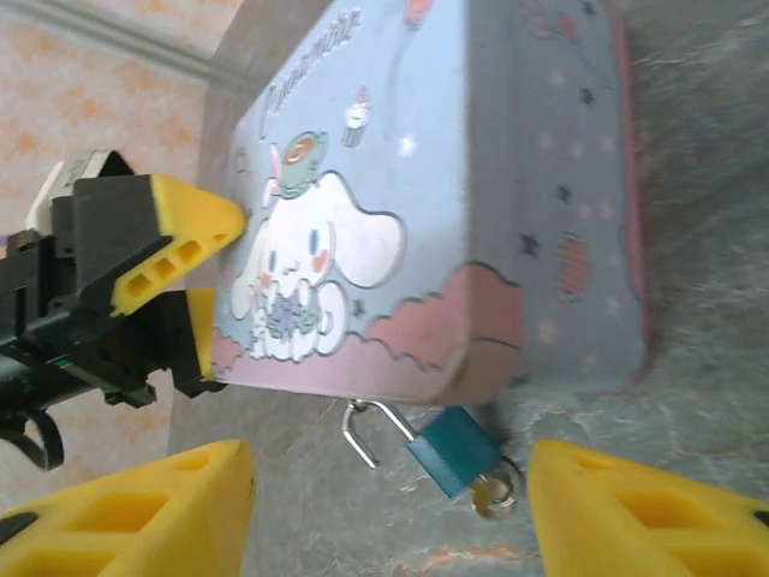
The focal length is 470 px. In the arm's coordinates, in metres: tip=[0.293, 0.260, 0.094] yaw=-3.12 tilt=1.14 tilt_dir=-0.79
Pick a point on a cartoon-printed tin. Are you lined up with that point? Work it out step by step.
Cartoon-printed tin: pixel (439, 251)
Spot straight below the gripper: (615, 445)
Error right in the image ≈ 0.014 m, after correcting for the viewing angle (in raw pixels, the point is left of the landing spot)
Error up in the image ≈ 0.041 m
Image right, in the arm's axes = (cos(yaw), sin(yaw)) = (cos(-3.12), sin(-3.12)) = (-1.000, -0.022)
Image up, in the arm's axes = (-sin(yaw), cos(yaw)) = (0.022, -1.000)
Move = error right * image right + error up * image up = 0.014 * (-1.000, -0.022) + 0.041 * (0.022, -1.000) = (-0.013, -0.041) m
New position = tip + move = (0.293, 0.260) + (-0.013, -0.041) = (0.280, 0.219) m
Distance to move = sqrt((-0.013)^2 + (-0.041)^2) = 0.043 m
Lined up (within 0.02 m)? 0.043 >= 0.02, so no
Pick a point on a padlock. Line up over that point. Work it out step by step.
Padlock: pixel (452, 447)
Spot straight below the gripper: (615, 445)
Error right in the image ≈ -0.045 m
Error up in the image ≈ -0.003 m
Image right, in the arm's axes = (cos(yaw), sin(yaw)) = (cos(-3.12), sin(-3.12)) = (-1.000, -0.022)
Image up, in the arm's axes = (-sin(yaw), cos(yaw)) = (0.022, -1.000)
Move = error right * image right + error up * image up = -0.045 * (-1.000, -0.022) + (-0.003) * (0.022, -1.000) = (0.045, 0.004) m
New position = tip + move = (0.293, 0.260) + (0.045, 0.004) = (0.338, 0.264) m
Distance to move = sqrt(0.045^2 + 0.004^2) = 0.045 m
Lined up before moving (within 0.02 m)? 0.045 >= 0.02, so no
